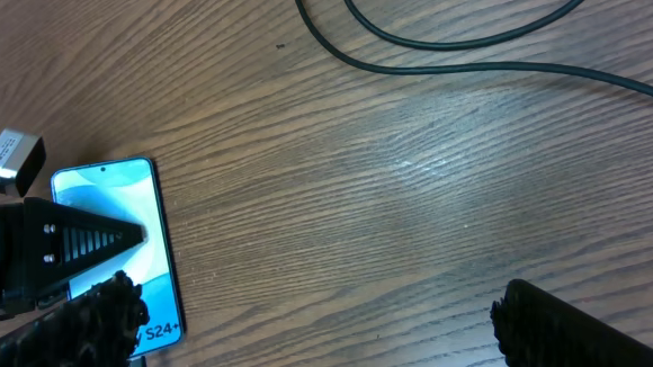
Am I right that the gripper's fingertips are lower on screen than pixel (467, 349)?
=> No
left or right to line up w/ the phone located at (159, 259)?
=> Left
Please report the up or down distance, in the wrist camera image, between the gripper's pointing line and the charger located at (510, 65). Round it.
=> Up 3 centimetres
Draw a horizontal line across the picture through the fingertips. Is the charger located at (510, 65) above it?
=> Yes
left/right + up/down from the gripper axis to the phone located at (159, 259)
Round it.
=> Left 14 centimetres / down 13 centimetres
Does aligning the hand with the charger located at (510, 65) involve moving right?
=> Yes
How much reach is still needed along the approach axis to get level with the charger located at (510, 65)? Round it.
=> 15 centimetres
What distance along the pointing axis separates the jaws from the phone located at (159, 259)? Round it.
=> 17 centimetres
